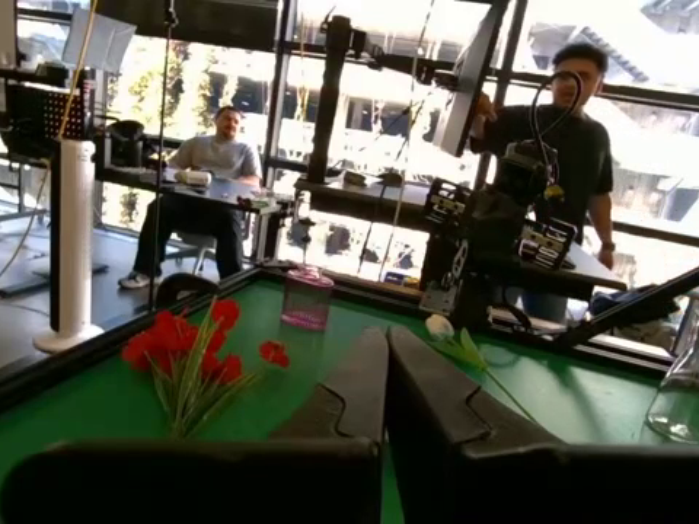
(1) Give me the direct distance from pixel column 500, row 56 to pixel column 38, row 165. I need it in m. Return JSON.
Solution: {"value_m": 2.81}
(2) How far does pixel column 125, row 160 lie from the point of view of this shot in m? Return JSON.
Solution: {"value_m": 2.36}
(3) How far is pixel column 125, row 160 to pixel column 82, row 195 in m? Return JSON.
Solution: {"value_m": 0.46}
(4) How far is pixel column 73, row 31 from me, looking through this camera in m? Return JSON.
Solution: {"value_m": 2.99}
